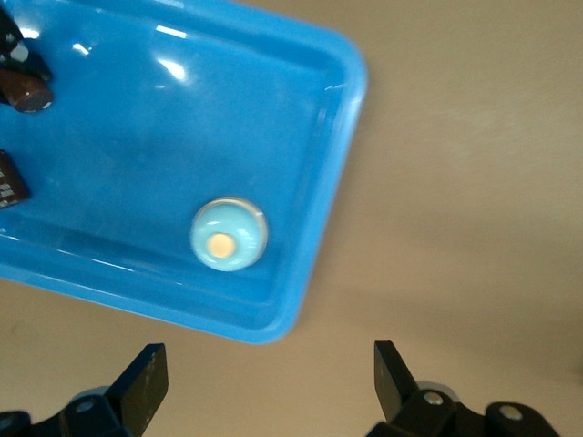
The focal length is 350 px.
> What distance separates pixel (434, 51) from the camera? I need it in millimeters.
~279 mm
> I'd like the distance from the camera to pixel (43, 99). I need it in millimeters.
~286 mm
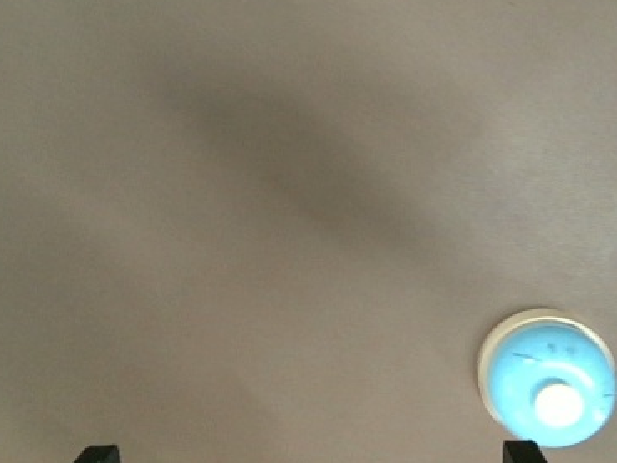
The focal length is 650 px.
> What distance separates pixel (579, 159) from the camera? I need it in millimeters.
~297 mm
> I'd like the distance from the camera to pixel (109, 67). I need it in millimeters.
~331 mm
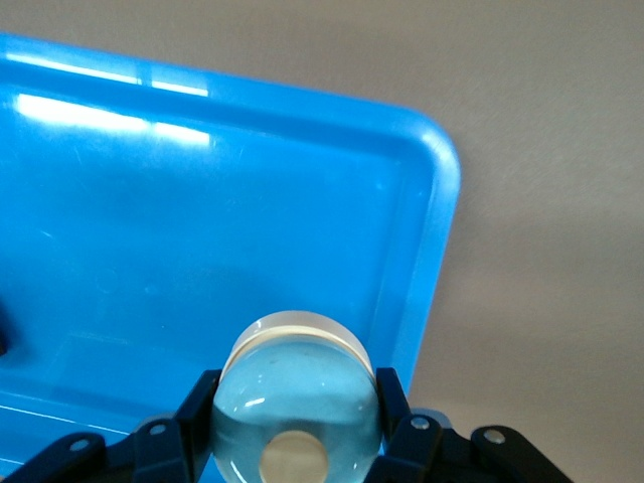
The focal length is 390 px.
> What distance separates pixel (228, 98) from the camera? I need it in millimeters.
~195 mm
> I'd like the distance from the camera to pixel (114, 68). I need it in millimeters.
~195 mm
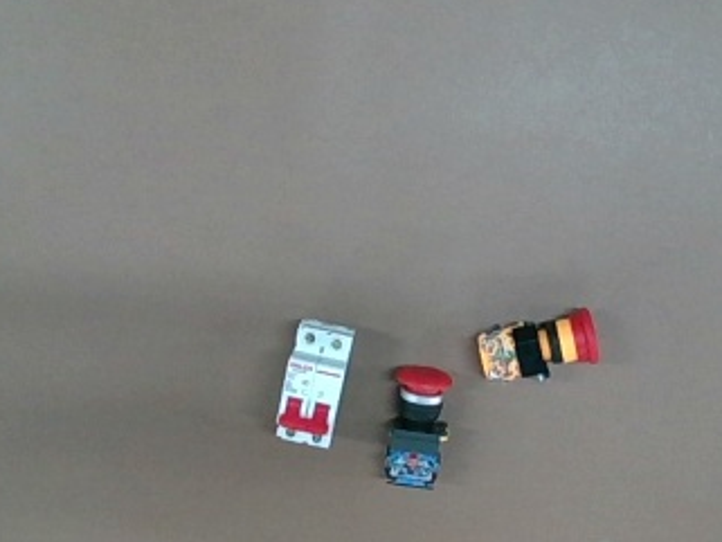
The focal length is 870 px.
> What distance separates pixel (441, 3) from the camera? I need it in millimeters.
~570 mm
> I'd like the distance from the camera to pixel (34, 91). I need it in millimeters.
~600 mm
